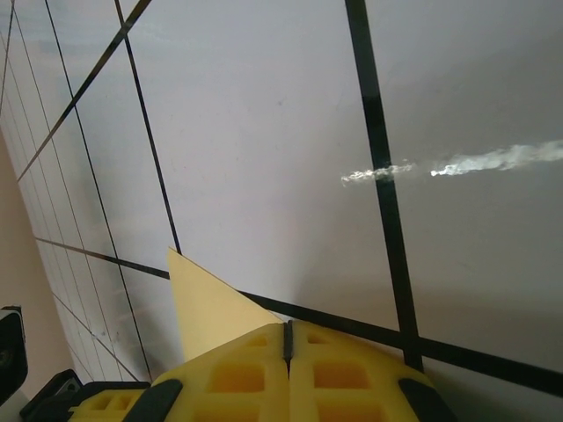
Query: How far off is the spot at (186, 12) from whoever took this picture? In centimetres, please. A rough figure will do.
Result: 10 centimetres
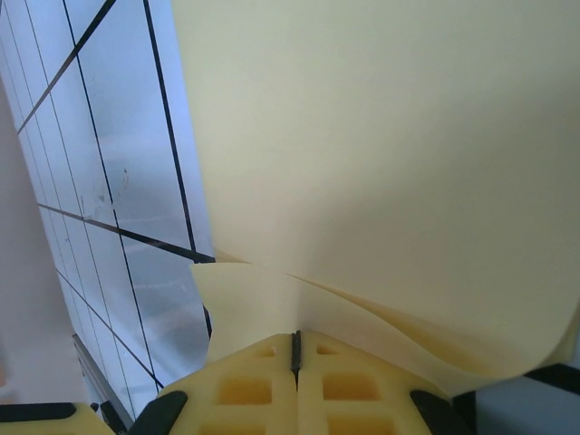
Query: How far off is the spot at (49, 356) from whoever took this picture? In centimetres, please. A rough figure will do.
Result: 57 centimetres
